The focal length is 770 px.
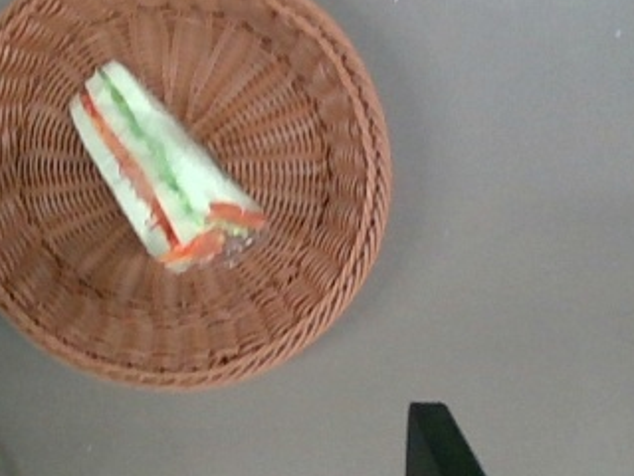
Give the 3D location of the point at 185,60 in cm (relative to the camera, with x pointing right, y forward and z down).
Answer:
(-8.9, 50.3, -11.9)

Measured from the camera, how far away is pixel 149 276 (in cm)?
54.8

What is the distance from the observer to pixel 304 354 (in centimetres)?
58.4

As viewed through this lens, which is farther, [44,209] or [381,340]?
[381,340]

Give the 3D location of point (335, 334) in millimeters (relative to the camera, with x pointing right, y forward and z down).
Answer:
(13, 581, 70)

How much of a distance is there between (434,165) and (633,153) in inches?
5.37

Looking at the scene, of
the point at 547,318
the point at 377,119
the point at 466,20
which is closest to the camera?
the point at 377,119

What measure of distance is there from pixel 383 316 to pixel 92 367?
0.694 feet

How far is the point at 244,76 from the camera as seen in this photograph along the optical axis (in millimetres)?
508

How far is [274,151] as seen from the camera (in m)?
0.524

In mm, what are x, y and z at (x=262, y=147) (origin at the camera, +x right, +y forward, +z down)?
(-38, 522, -62)

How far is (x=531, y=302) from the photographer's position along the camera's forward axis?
1.901ft

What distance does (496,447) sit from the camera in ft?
2.005

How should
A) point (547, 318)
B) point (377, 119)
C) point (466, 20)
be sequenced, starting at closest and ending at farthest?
point (377, 119), point (466, 20), point (547, 318)

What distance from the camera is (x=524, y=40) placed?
1.725ft

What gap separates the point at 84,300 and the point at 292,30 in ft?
0.793

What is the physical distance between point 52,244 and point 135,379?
11.3cm

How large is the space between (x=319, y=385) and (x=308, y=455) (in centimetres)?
5.8

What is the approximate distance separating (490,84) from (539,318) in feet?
0.577

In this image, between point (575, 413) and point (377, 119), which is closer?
point (377, 119)

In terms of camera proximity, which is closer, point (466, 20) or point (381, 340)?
point (466, 20)

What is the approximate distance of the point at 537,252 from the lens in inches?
22.40

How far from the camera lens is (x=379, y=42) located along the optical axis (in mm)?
522
